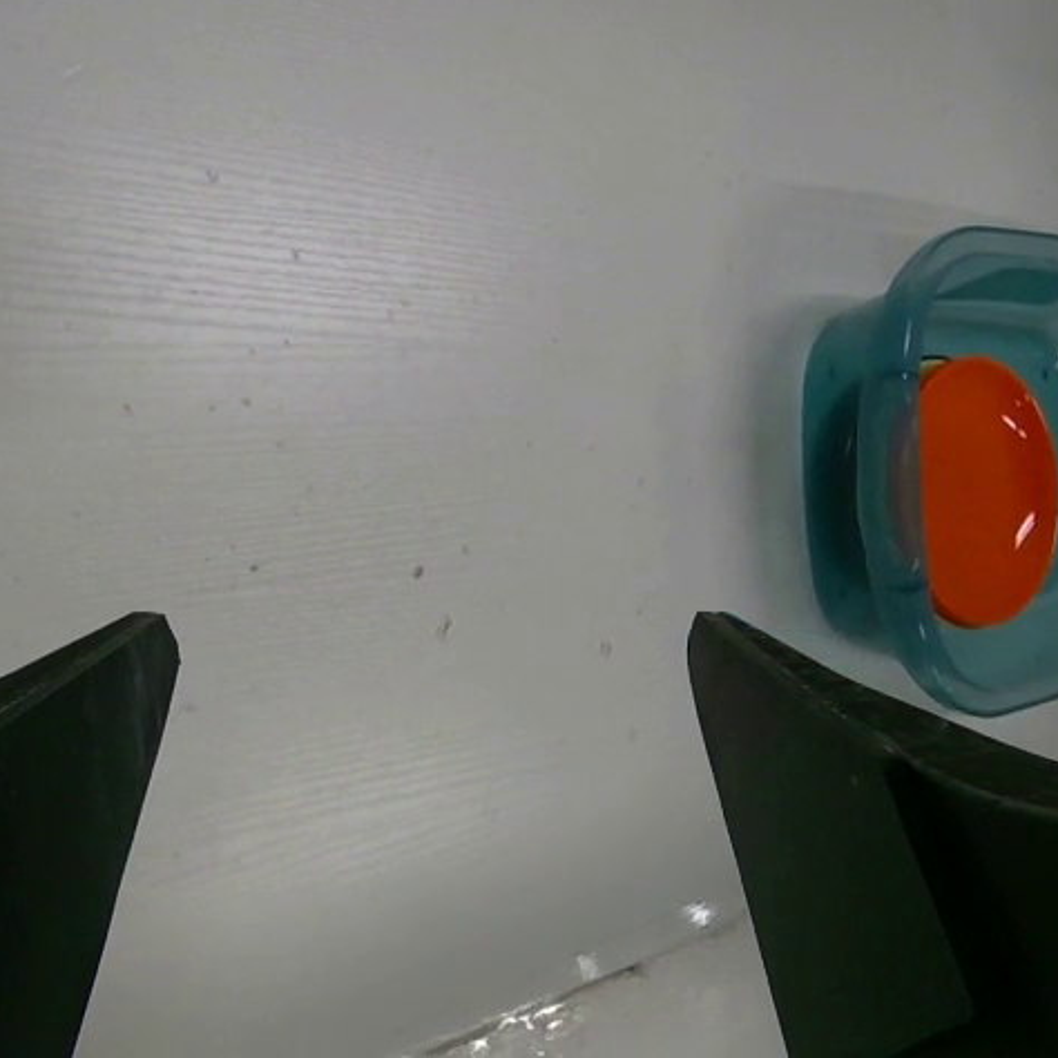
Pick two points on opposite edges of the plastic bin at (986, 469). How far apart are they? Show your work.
True span ≈ 24.6 cm
Endpoints: (986, 228), (986, 715)
Span in the image = 715 − 228 = 487 px
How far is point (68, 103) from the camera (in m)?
0.298
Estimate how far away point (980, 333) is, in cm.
57.3
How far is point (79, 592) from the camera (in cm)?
30.2
